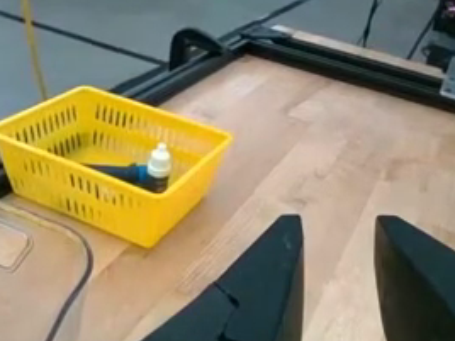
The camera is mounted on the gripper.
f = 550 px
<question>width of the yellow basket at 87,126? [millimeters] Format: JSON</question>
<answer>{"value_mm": 158}</answer>
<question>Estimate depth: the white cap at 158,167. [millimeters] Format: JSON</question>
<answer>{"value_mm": 427}</answer>
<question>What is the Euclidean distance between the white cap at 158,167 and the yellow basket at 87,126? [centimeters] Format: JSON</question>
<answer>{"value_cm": 10.4}</answer>
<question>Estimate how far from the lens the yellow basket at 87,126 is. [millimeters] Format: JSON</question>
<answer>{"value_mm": 487}</answer>
